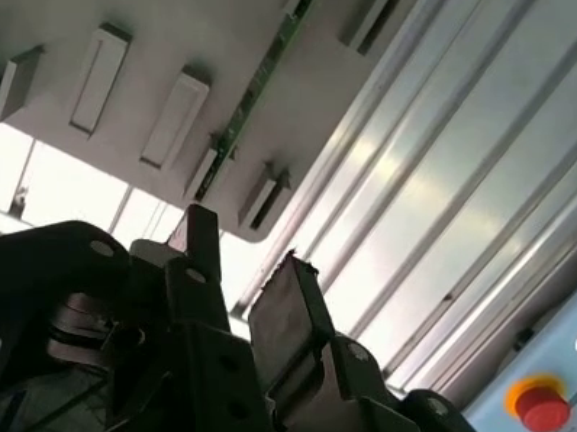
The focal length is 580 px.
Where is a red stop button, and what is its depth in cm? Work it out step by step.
Location: (544, 412)
Edges: (523, 391), (560, 428)
Apparent size = √((560 − 523)² + (428 − 391)²) = 52 px
True size ≈ 3.0 cm
Depth = focal length × true size ÷ apparent size = 580 × 3.0 ÷ 52 = 33.5 cm
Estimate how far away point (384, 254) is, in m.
0.368
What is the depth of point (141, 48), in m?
0.302
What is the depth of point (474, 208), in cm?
34.8
